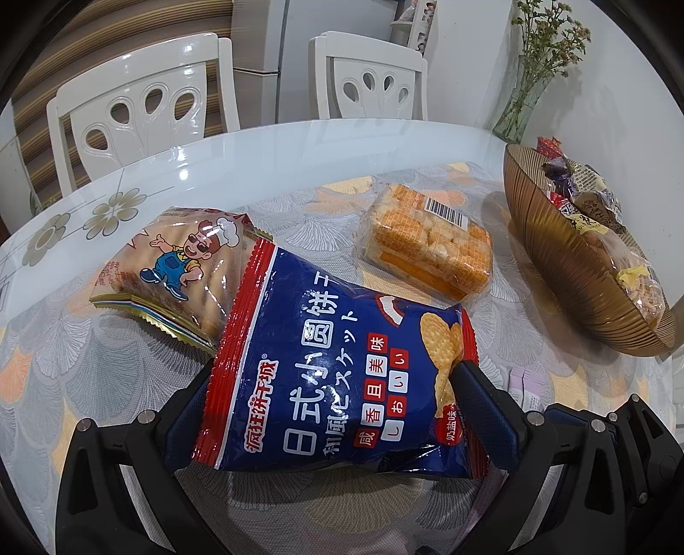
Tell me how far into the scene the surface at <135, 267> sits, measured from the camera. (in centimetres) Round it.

9 cm

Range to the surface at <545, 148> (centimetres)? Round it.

48 cm

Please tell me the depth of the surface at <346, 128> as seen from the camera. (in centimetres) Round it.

35 cm

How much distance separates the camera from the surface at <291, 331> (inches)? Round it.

3 in

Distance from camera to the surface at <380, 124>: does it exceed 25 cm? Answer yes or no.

Yes

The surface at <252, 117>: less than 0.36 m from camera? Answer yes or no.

No

